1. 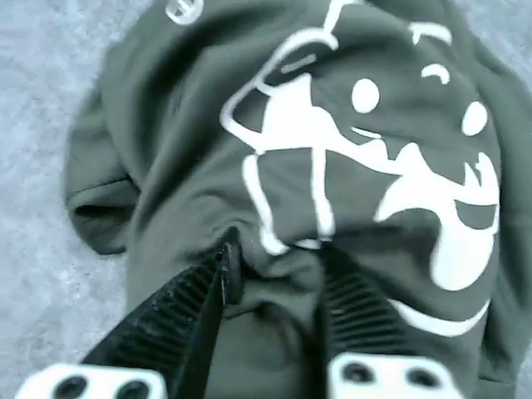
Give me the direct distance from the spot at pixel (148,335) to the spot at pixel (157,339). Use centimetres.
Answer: roughly 0.2 cm
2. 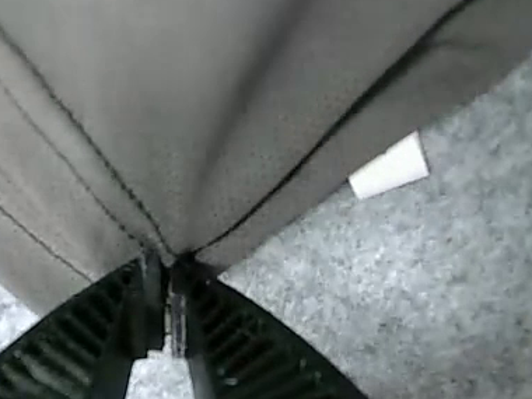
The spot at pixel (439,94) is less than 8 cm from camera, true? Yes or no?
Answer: No
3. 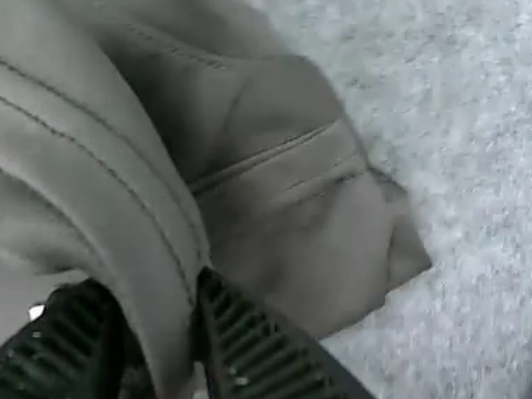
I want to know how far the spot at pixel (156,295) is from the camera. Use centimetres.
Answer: About 12.0 cm.
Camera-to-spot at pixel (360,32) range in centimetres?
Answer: It's about 23.4 cm away.
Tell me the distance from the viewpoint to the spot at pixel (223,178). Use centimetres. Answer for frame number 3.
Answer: 20.9 cm.
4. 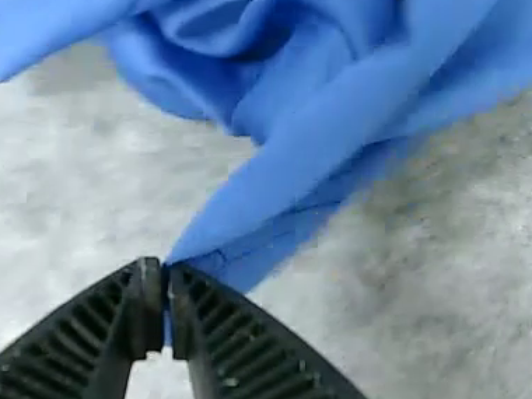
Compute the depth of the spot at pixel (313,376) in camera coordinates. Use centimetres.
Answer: Maybe 9.6 cm.
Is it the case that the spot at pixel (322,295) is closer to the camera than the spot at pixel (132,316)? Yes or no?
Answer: No
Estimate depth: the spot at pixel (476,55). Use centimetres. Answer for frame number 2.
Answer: It's roughly 12.4 cm from the lens.
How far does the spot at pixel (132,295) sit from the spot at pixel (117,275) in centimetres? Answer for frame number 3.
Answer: They're about 0.5 cm apart.
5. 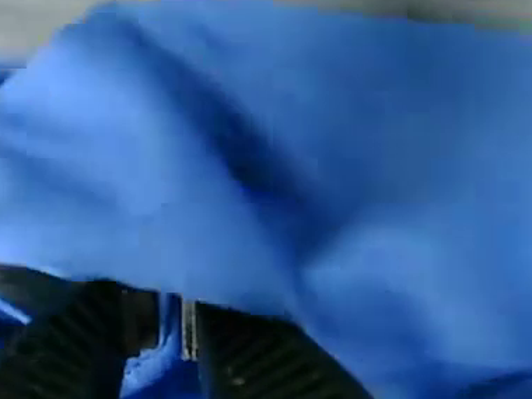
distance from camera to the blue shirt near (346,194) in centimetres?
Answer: It's roughly 12.8 cm from the lens.
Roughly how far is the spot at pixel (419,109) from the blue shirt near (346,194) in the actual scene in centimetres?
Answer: roughly 2.1 cm
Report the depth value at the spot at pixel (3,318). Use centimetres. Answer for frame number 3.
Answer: The camera is 19.0 cm from the spot at pixel (3,318).
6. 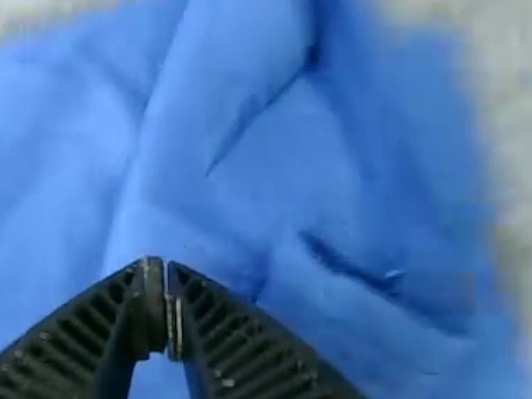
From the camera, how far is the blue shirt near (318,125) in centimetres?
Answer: It's about 15.9 cm away.
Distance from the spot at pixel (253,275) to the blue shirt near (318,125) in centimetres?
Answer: It comes to 4.0 cm.
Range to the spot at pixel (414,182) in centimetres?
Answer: Close to 16.4 cm.
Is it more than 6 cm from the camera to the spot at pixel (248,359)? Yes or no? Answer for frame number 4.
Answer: Yes
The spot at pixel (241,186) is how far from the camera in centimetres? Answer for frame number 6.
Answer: Around 15.8 cm.
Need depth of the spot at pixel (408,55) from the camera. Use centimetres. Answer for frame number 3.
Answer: About 23.9 cm from the camera.
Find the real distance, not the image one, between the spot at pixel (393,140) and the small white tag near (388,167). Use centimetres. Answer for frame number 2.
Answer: About 1.2 cm apart.
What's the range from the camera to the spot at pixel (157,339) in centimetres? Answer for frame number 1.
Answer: 8.9 cm, roughly.
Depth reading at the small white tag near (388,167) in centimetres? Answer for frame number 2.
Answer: About 12.1 cm.
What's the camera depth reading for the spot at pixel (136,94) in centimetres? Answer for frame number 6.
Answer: Around 15.3 cm.
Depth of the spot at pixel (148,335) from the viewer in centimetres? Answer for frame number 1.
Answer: I'd say 9.0 cm.
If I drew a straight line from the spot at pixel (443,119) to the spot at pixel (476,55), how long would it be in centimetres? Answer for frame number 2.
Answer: Estimated: 1.5 cm.
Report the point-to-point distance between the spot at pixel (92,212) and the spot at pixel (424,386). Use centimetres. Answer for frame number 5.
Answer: roughly 7.8 cm
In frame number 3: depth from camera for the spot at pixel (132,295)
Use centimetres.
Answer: 11.7 cm from the camera.
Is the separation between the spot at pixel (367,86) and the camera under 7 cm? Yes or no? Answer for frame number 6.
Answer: No
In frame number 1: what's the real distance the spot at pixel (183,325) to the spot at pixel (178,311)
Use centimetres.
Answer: The distance is about 0.5 cm.
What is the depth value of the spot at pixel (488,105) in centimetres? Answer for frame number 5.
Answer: The spot at pixel (488,105) sits about 12.5 cm away.
